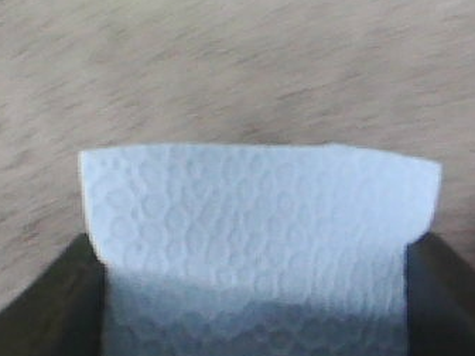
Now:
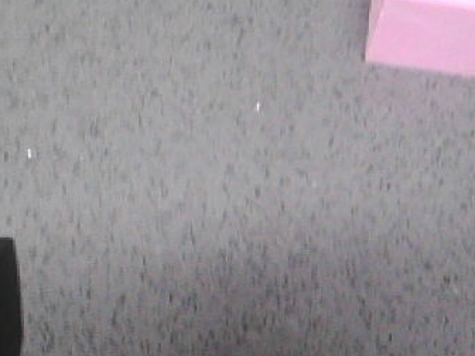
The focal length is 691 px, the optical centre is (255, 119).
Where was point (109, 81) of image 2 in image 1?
hidden
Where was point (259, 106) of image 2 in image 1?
out of view
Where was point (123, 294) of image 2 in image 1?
out of view
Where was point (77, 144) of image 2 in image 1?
out of view
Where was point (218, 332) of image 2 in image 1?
out of view
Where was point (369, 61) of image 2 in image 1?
out of view
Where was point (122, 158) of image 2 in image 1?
out of view
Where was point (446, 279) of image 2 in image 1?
out of view
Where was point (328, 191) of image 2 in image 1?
out of view
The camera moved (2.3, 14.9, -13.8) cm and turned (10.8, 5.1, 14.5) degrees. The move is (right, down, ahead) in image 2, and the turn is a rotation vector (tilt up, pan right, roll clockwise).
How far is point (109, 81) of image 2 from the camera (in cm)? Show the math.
In image 1: hidden, so can't triangulate
Depth ≈ 35.8 cm
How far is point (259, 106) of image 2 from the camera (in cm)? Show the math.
In image 1: out of view, so can't triangulate
Depth ≈ 35.2 cm
